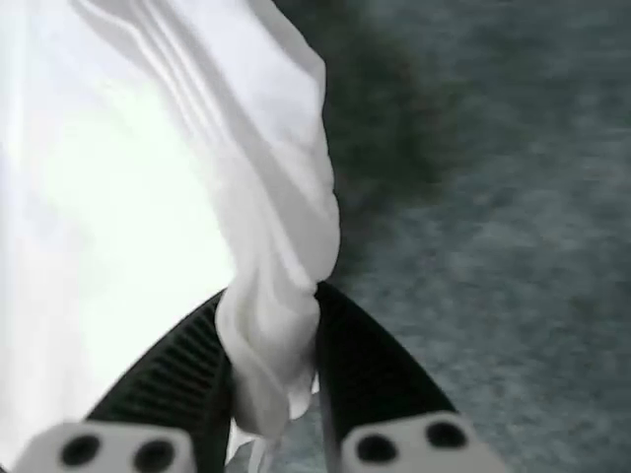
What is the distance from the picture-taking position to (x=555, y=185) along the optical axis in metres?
0.129

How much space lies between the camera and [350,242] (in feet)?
0.471

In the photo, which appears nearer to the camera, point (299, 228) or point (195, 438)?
point (195, 438)

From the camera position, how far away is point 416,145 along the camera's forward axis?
5.13 inches

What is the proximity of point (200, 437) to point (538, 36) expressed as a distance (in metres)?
0.123

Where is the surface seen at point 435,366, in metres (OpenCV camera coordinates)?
(0.043, 0.047, 0.154)

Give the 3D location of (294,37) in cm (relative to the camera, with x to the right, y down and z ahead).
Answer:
(-0.4, -5.1, 11.9)

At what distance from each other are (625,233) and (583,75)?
0.048m

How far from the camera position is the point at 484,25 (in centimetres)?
11.8

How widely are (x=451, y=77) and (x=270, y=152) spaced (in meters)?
0.054

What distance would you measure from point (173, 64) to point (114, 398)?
0.278ft

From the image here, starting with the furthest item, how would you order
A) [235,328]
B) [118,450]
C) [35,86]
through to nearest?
[35,86] → [235,328] → [118,450]

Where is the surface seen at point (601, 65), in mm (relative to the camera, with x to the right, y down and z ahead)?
(77, -43, 117)

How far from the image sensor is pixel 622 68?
0.117 m

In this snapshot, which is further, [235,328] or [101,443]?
[235,328]

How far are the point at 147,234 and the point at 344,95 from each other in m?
0.074

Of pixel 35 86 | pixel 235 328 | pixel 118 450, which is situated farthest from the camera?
pixel 35 86

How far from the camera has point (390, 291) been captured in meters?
0.147

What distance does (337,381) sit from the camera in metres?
0.092

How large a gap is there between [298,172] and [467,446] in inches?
3.10

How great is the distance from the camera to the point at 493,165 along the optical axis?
12.9 cm

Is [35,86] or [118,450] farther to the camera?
[35,86]

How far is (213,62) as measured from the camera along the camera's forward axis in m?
0.121
